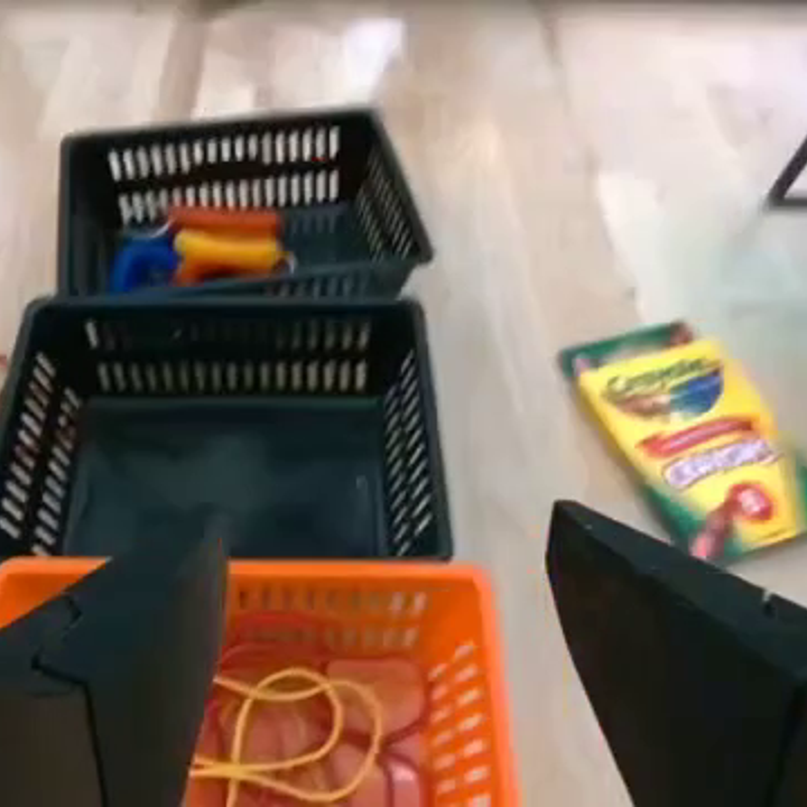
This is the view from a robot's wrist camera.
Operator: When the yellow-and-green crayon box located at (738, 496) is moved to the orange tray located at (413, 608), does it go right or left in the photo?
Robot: left
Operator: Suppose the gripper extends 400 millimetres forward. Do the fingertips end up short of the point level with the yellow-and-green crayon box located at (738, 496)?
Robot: no
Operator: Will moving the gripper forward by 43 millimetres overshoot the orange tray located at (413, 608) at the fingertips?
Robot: no
